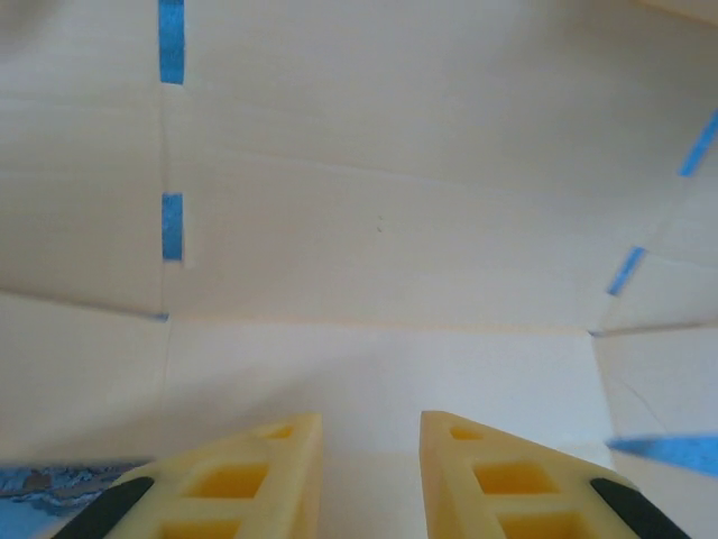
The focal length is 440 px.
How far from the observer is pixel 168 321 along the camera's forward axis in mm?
129

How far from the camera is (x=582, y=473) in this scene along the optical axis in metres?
0.064

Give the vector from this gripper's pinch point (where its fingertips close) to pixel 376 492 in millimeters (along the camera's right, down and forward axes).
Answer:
(2, 26, 28)

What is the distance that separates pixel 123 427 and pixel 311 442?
6.2cm

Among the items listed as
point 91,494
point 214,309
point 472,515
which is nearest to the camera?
point 472,515

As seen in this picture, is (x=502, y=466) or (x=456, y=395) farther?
(x=456, y=395)

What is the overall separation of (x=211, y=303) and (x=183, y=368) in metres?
0.020

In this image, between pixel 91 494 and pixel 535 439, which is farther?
pixel 535 439

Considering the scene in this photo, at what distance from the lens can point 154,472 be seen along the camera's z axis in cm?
6.5

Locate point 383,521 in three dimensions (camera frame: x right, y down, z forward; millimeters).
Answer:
(5, 68, 118)

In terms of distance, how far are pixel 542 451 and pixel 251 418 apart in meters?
0.080

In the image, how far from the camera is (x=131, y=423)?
11.3 centimetres

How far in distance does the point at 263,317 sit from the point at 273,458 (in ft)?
0.234

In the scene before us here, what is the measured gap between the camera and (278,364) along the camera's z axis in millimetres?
132

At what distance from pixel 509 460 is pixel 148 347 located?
10.0 cm

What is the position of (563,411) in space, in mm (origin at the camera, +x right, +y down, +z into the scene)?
(70, 49, 153)

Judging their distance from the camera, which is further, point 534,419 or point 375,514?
point 534,419

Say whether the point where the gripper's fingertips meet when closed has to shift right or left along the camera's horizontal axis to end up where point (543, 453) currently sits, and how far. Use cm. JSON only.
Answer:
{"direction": "right", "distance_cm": 2.7}

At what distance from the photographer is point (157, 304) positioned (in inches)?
4.98

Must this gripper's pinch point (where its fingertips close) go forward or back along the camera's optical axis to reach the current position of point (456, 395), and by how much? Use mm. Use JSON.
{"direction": "forward", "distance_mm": 51}

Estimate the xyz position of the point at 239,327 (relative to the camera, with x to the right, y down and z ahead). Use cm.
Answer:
(-3.8, 1.7, 13.5)

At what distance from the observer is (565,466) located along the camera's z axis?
0.066 metres

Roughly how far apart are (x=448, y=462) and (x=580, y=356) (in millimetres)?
122

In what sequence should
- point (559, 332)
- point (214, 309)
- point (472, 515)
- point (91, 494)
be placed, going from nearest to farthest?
1. point (472, 515)
2. point (91, 494)
3. point (214, 309)
4. point (559, 332)

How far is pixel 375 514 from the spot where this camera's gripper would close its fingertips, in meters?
0.040

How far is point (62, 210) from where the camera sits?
0.347ft

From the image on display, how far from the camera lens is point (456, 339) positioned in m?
0.155
